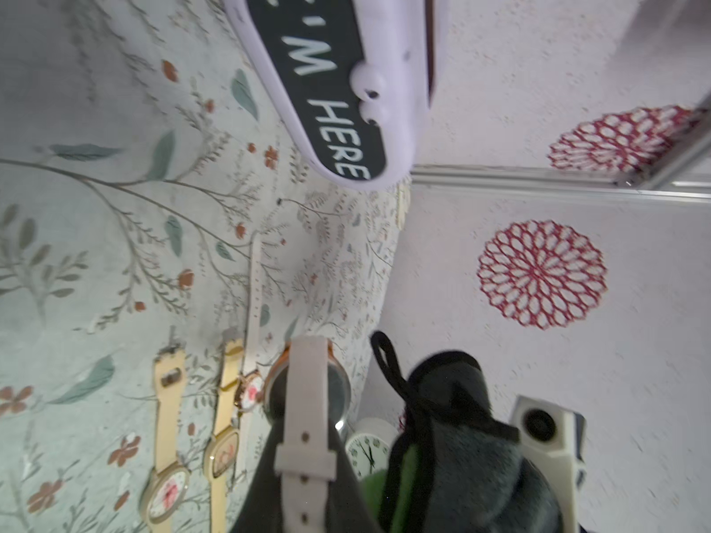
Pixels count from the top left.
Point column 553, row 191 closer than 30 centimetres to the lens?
no
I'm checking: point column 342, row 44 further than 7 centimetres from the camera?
yes
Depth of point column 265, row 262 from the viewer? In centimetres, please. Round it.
~24 centimetres
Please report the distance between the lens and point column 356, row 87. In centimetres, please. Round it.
~17 centimetres
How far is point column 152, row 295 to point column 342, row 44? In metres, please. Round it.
~0.16 metres
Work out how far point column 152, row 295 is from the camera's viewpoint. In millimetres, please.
~151 millimetres
